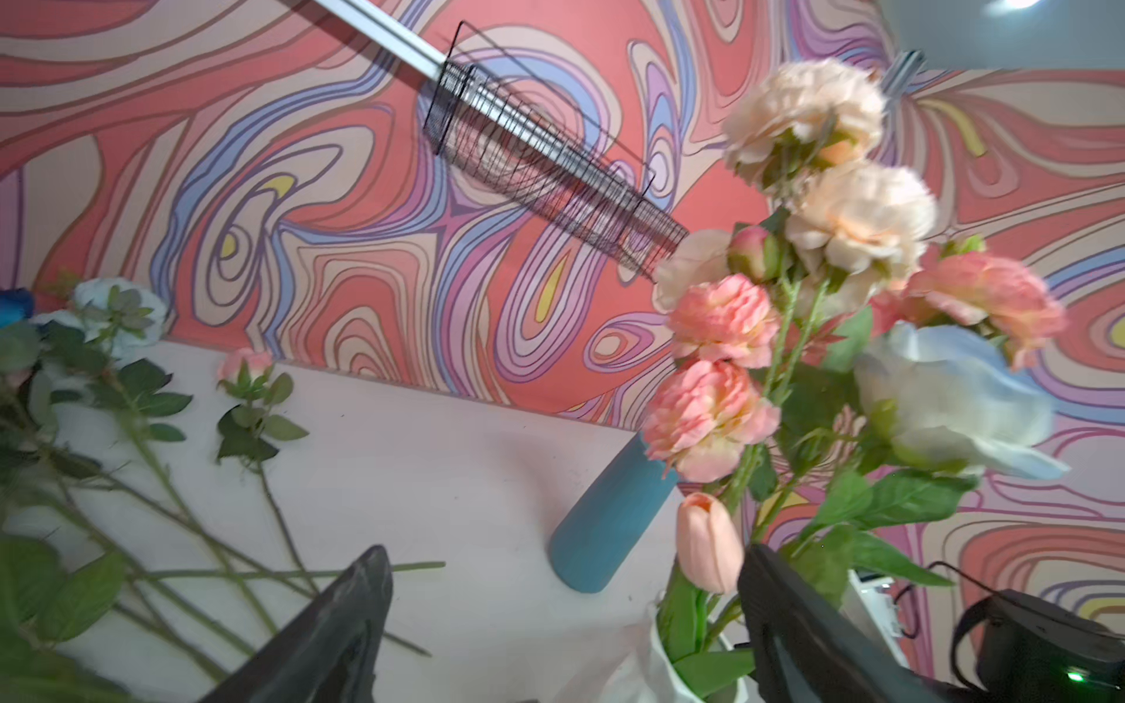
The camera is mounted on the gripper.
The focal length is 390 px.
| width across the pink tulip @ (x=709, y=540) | 3 cm |
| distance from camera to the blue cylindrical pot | 50 cm |
